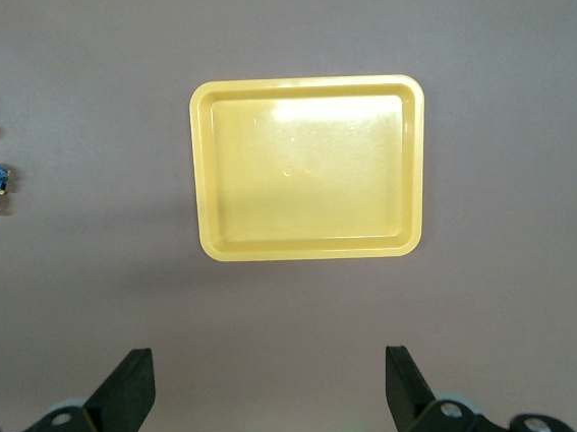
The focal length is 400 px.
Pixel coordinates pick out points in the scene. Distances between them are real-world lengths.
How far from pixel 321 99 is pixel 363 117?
6.9cm

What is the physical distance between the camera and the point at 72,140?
60.0 cm

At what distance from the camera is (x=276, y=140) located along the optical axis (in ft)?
1.935

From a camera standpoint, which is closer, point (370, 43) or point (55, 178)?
point (370, 43)

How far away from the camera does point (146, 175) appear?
60.6cm

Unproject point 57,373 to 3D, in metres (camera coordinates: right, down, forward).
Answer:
(-0.393, 0.269, 0.677)

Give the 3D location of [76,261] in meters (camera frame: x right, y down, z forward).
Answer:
(-0.340, 0.074, 0.637)

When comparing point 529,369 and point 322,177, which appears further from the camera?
point 529,369

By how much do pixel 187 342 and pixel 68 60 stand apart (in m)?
0.472

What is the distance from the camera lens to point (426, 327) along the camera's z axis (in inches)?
25.06

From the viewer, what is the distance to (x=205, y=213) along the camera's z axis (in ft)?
1.941

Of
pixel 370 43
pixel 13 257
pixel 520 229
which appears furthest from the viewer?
pixel 13 257

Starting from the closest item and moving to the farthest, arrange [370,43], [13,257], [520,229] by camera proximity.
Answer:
1. [370,43]
2. [520,229]
3. [13,257]

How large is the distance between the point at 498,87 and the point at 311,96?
0.891 ft

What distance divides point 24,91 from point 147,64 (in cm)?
19.1

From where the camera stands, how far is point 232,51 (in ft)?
1.858

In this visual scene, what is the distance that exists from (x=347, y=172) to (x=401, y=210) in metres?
0.103

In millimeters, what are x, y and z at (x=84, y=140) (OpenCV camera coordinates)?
(-309, -115, 600)

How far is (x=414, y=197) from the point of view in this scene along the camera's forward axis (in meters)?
0.574

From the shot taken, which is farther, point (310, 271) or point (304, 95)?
point (310, 271)

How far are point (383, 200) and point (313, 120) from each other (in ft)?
0.528

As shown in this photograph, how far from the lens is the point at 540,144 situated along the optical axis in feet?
1.884

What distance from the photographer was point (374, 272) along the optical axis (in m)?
0.622
